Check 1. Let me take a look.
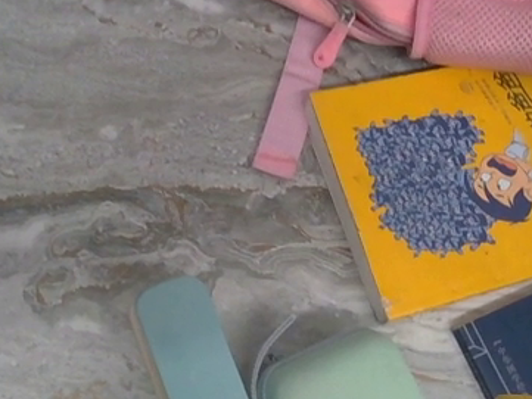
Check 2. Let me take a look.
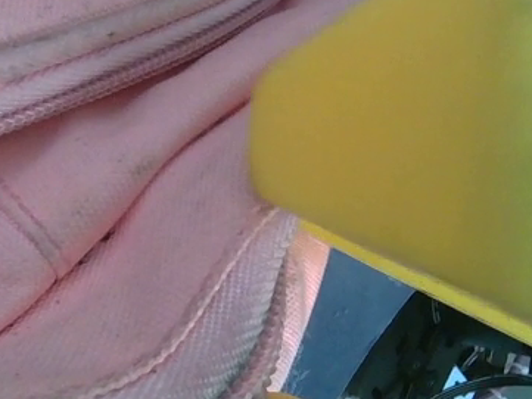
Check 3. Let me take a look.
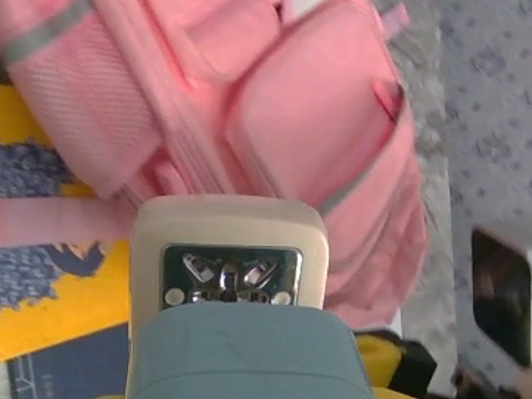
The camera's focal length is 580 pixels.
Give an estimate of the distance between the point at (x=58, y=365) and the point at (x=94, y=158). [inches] About 4.8 inches.
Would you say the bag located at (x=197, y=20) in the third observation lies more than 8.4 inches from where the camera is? Yes.
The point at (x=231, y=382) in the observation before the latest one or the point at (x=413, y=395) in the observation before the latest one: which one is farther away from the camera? The point at (x=413, y=395) in the observation before the latest one.
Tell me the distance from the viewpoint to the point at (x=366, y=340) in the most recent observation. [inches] About 9.5 inches.
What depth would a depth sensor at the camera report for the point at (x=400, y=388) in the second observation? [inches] About 13.8 inches.
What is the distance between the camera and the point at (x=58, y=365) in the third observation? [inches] About 12.5 inches.
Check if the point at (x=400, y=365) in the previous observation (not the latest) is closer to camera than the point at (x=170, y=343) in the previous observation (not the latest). No.
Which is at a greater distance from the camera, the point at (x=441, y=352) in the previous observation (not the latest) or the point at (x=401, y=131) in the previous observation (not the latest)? The point at (x=441, y=352) in the previous observation (not the latest).
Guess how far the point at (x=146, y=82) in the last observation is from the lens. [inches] About 11.5 inches.
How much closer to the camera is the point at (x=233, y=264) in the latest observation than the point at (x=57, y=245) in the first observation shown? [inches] 8.1 inches.
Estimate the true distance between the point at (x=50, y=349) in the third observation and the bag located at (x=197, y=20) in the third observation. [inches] About 7.9 inches.
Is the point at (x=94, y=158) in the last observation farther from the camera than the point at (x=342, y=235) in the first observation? No.
